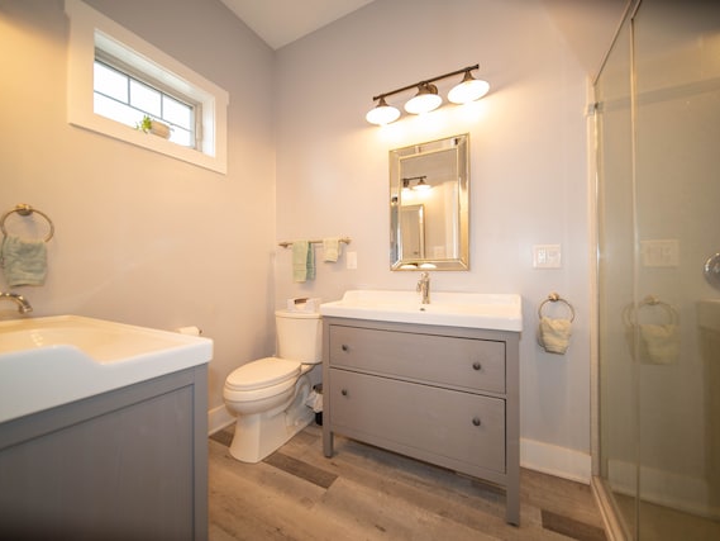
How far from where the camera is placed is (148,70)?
1.61 meters

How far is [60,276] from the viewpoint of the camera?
1.24 metres

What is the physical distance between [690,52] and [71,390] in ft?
6.71

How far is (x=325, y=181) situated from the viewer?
6.99 ft

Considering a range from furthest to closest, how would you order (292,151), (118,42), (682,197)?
1. (292,151)
2. (118,42)
3. (682,197)

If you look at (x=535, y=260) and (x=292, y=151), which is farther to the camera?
(x=292, y=151)

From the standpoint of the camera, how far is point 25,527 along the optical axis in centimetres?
51

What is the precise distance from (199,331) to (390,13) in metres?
2.41

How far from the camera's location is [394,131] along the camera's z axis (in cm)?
188

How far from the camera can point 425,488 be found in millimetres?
1358

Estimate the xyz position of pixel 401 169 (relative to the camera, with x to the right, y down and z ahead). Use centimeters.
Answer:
(27, -67, 185)

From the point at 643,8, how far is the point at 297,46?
2141mm

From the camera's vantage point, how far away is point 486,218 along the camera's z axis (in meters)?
1.64

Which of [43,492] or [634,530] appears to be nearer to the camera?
[43,492]

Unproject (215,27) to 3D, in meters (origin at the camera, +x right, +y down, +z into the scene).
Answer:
(-0.98, -1.65, 1.88)

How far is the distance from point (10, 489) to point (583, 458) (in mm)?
2054

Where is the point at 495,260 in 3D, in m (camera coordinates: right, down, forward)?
(0.78, -0.06, 1.62)

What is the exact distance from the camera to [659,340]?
1058mm

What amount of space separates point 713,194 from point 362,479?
1.82 metres

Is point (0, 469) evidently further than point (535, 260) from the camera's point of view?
No

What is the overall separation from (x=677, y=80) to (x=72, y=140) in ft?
8.15

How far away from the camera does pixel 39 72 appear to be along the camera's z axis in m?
1.18

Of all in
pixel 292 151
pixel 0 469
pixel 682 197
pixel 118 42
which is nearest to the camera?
pixel 0 469
